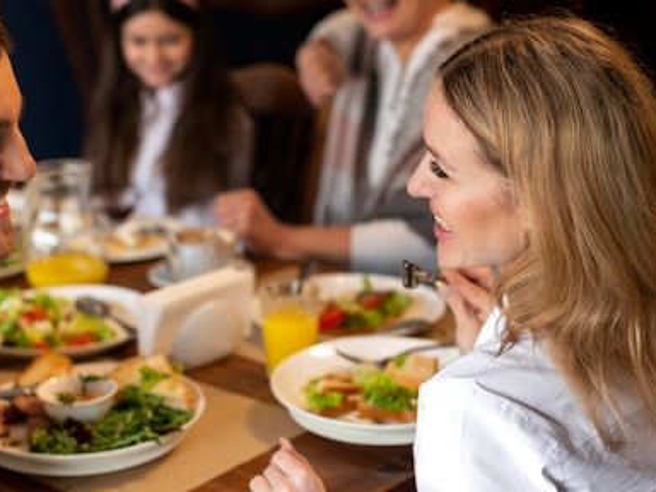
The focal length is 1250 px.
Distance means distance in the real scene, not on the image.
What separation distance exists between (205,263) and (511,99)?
3.16 ft

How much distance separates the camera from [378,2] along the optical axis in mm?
2662

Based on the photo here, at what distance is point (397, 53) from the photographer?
2.73 meters

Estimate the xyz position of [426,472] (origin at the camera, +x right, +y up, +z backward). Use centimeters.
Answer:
(10, -22, -122)

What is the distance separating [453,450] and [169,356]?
0.70m

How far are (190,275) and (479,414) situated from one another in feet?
3.26

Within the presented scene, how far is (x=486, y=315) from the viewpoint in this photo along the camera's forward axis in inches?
64.8

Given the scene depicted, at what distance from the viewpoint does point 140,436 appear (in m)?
1.49

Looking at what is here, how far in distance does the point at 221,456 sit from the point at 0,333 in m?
0.52

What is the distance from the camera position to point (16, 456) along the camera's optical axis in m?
1.46

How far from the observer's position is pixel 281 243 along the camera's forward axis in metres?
2.40

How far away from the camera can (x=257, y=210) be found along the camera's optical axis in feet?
7.76

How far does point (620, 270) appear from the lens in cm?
124

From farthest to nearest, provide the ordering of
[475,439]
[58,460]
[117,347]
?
[117,347]
[58,460]
[475,439]

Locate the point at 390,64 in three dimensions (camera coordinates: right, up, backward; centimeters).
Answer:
(14, 40, -274)

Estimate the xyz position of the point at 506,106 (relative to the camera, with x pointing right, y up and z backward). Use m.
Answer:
(0.17, 0.14, -1.24)

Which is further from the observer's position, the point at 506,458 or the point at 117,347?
the point at 117,347

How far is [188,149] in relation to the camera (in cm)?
292

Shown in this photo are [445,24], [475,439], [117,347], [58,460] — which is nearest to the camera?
[475,439]

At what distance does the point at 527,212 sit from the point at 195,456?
0.54m

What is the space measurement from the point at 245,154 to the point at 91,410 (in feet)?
4.94

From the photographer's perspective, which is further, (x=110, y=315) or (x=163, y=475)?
(x=110, y=315)

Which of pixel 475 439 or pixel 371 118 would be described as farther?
pixel 371 118
